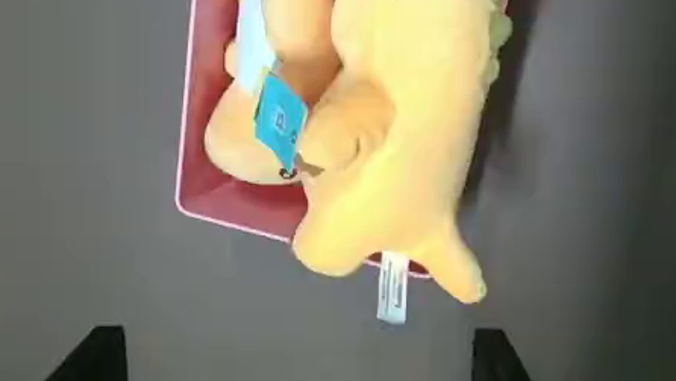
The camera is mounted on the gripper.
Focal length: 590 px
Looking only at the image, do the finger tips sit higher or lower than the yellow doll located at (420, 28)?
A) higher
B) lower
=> B
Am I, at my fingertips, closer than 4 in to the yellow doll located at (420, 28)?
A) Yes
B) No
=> B
